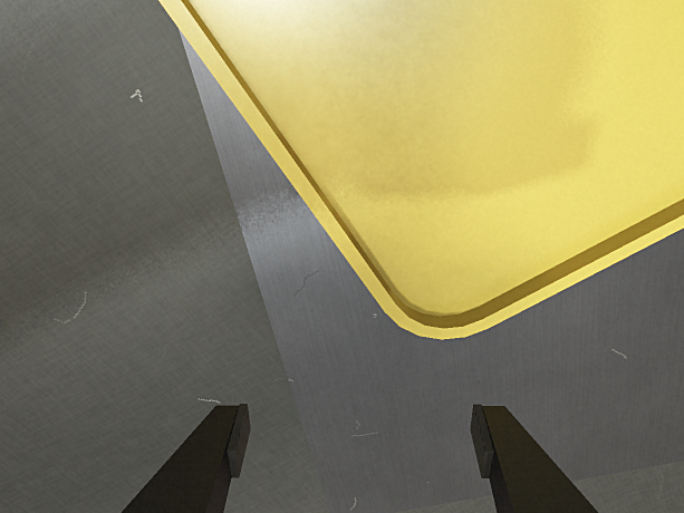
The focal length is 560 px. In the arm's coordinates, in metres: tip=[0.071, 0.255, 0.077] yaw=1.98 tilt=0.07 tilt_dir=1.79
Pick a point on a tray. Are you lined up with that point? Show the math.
Tray: pixel (493, 133)
Going straight down, the gripper lands at: (343, 245)
Gap right in the image ~ 0.063 m
Gap up in the image ~ 0.045 m
Image right, in the arm's axes = (cos(yaw), sin(yaw)) = (cos(1.98), sin(1.98)) = (-0.398, 0.917)
Image up, in the arm's axes = (-sin(yaw), cos(yaw)) = (-0.917, -0.398)
Move = gap right * image right + gap up * image up = 0.063 * (-0.398, 0.917) + 0.045 * (-0.917, -0.398) = (-0.066, 0.040) m
Target = tip + move = (0.071, 0.255) + (-0.066, 0.040) = (0.005, 0.295) m
Distance to move = sqrt((-0.066)**2 + 0.040**2) = 0.077 m
Lined up (within 0.02 m)? 0.077 >= 0.02, so no
